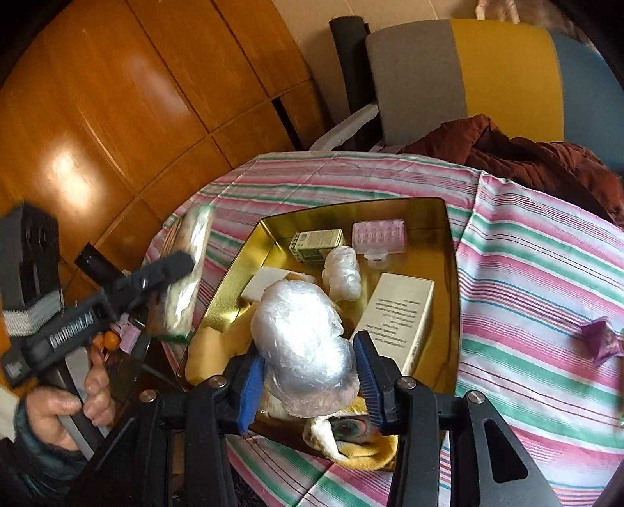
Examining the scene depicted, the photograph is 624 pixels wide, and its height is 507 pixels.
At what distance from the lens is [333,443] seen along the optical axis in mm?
124

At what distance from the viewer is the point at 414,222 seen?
0.283 meters

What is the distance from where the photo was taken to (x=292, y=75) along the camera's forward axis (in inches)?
38.60

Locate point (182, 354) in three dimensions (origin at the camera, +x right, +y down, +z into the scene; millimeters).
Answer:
(-205, 130, 329)

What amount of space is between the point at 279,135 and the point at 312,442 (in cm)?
125.9

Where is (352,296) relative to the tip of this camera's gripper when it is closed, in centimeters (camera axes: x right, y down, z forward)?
(4.3, -1.2, 11.9)

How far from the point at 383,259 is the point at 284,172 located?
43.2cm

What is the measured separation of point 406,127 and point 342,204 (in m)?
0.761

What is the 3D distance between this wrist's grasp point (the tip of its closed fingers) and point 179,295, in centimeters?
9.1

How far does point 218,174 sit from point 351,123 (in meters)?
0.584

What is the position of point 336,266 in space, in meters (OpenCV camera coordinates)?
(0.028, -0.007, 0.259)

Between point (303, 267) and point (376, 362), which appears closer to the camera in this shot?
point (376, 362)

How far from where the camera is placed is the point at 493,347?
17.1cm

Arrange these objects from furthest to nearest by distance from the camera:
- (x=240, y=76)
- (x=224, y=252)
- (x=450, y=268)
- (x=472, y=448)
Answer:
1. (x=240, y=76)
2. (x=224, y=252)
3. (x=450, y=268)
4. (x=472, y=448)

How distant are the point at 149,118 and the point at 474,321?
1.076m

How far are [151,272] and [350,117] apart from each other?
90.1 cm

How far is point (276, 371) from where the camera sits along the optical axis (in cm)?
9.6

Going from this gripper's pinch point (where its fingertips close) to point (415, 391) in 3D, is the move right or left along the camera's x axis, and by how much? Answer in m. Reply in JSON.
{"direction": "right", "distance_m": 0.036}

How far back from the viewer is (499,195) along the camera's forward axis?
0.281 m

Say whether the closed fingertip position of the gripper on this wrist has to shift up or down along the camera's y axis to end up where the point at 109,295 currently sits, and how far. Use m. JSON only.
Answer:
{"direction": "up", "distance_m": 0.025}

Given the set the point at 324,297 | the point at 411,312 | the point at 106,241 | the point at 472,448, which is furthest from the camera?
the point at 106,241

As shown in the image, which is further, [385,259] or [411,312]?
[385,259]

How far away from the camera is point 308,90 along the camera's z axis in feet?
3.563

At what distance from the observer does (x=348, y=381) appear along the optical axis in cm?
10.3

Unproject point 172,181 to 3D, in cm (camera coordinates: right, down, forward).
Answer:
(-53.9, -35.7, 78.0)

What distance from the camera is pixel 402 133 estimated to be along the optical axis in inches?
31.93
